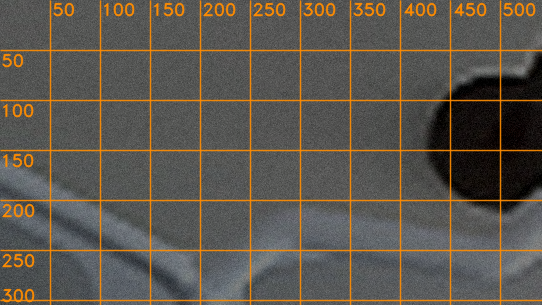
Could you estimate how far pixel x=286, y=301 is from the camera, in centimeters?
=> 24.7
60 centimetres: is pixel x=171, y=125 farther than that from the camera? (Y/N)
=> N
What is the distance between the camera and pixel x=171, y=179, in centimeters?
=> 26.8
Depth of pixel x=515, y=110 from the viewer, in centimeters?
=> 24.6
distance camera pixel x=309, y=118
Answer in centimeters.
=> 27.7
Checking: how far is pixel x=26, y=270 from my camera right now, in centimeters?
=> 25.1
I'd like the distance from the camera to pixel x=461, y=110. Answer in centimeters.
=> 26.6
